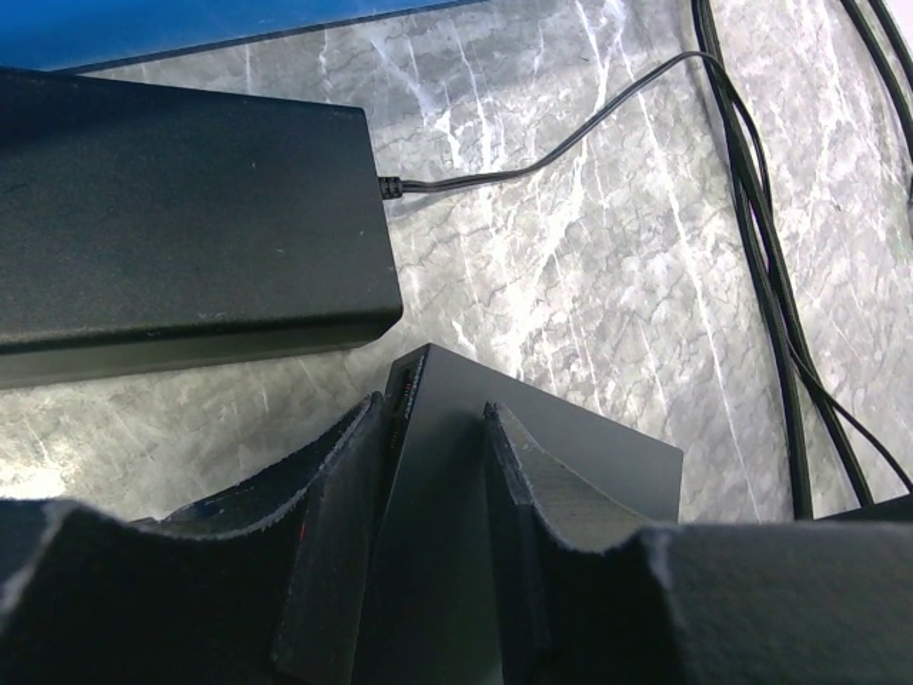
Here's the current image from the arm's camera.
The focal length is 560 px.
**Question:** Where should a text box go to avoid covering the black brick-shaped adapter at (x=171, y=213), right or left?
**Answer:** right

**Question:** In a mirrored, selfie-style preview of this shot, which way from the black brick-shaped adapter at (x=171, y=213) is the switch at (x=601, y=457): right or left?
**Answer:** left

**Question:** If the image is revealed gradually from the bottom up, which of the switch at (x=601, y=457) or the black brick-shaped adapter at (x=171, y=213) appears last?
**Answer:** the black brick-shaped adapter

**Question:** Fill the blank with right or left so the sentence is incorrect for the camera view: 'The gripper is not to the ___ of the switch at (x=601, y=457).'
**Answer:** left

